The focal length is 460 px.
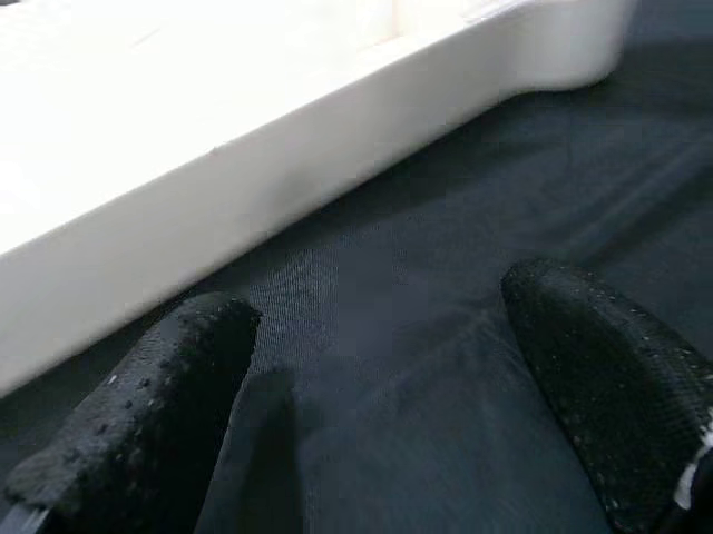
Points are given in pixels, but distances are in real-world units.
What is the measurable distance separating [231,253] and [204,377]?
0.161ft

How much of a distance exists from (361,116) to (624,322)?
8.3 centimetres

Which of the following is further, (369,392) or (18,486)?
(369,392)

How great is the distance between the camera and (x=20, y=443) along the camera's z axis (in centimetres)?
10.6

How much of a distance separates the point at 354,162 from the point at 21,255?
0.083 m

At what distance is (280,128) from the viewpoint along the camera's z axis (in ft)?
0.363

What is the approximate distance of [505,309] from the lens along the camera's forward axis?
117 millimetres

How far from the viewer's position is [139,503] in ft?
0.188

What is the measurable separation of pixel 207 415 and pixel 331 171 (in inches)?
2.98

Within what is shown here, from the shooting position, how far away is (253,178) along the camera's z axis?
0.114m

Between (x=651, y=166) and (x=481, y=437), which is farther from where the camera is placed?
(x=651, y=166)

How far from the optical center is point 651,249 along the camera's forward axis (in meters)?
0.121

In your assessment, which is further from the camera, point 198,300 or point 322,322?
point 322,322

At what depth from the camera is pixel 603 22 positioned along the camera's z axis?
0.474ft

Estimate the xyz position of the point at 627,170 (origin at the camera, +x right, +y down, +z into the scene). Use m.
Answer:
(0.083, -0.031, 0.143)

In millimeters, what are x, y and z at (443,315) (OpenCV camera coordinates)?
(21, 12, 118)

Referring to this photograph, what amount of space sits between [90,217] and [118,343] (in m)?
0.041

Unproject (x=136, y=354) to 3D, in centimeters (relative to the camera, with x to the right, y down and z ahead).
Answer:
(-3.5, 1.3, 6.9)

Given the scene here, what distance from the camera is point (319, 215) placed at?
0.136 m

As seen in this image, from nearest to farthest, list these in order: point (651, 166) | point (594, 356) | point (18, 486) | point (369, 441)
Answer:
point (18, 486)
point (594, 356)
point (369, 441)
point (651, 166)

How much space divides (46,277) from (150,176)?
30 millimetres

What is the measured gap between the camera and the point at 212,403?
0.254ft

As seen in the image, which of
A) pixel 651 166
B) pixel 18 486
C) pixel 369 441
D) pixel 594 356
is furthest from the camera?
pixel 651 166
